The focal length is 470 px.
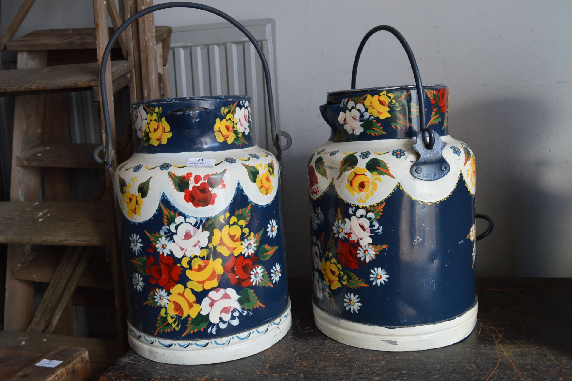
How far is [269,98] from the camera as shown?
105 cm

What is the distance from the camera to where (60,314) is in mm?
1451

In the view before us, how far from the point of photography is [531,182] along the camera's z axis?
127cm

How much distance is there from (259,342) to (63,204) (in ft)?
2.29

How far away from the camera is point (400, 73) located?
4.32 feet

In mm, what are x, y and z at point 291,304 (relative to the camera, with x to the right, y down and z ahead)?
(14, 284, 1182)

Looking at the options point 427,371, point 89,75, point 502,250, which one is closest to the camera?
point 427,371

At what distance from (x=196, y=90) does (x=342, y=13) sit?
496mm

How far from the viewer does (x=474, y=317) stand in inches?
38.5

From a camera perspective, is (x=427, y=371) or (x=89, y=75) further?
(x=89, y=75)

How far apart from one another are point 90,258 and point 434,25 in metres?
1.28

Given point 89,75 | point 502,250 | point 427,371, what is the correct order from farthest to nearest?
1. point 502,250
2. point 89,75
3. point 427,371

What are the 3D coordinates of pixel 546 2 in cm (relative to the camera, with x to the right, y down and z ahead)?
(65, -47, 119)

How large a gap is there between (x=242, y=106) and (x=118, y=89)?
16.6 inches

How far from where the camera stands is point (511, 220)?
4.27 feet

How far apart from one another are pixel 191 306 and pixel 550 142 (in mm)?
997

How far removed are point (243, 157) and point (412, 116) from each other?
33 centimetres

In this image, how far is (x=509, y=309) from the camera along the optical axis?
1073 mm

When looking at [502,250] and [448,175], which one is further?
[502,250]

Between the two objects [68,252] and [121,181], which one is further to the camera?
[68,252]

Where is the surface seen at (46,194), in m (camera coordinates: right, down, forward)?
(-0.82, 0.01, 1.61)

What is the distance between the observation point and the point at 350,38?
1338 millimetres

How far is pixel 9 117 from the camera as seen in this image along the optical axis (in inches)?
65.8
